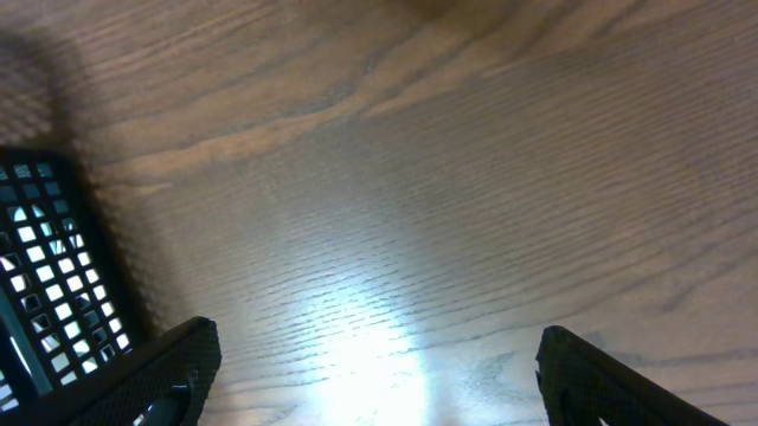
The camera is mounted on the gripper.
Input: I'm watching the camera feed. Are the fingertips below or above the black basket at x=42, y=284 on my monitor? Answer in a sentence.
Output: The fingertips appear below the black basket at x=42, y=284 in the shot.
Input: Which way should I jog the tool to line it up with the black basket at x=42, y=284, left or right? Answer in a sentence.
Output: In this image, the black basket at x=42, y=284 sits on the gripper's left.
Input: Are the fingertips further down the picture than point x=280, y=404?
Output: No.
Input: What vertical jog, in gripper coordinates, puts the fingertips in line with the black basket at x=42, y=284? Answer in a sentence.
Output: For the arm to point straight at the black basket at x=42, y=284, its up/down shift in gripper coordinates is 5.6 cm down.
